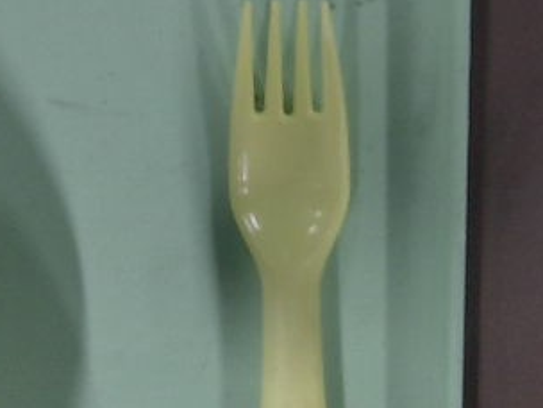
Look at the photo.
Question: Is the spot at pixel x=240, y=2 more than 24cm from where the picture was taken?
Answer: no

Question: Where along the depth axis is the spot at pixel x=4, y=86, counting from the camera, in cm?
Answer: 17.7cm, roughly.

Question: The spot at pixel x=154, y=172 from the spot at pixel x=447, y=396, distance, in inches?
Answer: approx 3.2in

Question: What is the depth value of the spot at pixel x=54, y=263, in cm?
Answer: Close to 18.6cm.

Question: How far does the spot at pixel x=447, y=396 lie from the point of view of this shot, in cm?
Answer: I'd say 18.9cm.

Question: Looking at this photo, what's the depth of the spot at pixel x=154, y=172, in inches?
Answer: It's about 7.2in away.

